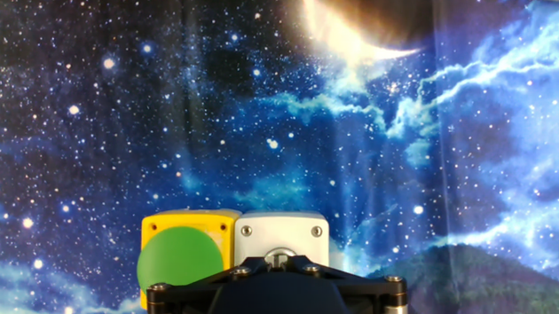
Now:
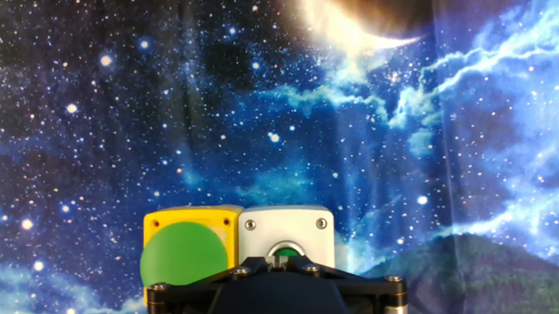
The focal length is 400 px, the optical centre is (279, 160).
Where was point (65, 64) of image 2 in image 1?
[68, 66]
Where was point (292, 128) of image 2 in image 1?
[291, 135]
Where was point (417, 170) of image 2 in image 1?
[414, 180]
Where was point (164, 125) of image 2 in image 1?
[165, 129]
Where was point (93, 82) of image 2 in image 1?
[96, 85]
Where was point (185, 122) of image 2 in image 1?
[185, 127]
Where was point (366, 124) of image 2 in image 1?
[364, 133]
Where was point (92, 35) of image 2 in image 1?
[96, 38]
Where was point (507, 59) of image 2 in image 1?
[505, 73]
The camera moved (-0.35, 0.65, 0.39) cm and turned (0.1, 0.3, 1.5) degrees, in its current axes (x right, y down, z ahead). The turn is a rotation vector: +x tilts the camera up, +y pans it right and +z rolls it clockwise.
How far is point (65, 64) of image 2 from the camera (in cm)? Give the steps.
Match in image 1: (68, 66)
Lens distortion: small
With the camera's turn undone = (68, 66) rotated by (-0.1, -0.3, -1.5) degrees = (63, 72)
Parallax in y = 72 − 64 = 8 px, too small to triangulate
Estimated depth ≈ 37.1 cm
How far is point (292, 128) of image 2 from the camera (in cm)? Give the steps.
Match in image 1: (291, 135)
Lens distortion: small
With the camera's turn undone = (291, 135) rotated by (-0.1, -0.3, -1.5) degrees = (288, 135)
Parallax in y = 135 − 128 = 7 px, too small to triangulate
Estimated depth ≈ 36.5 cm
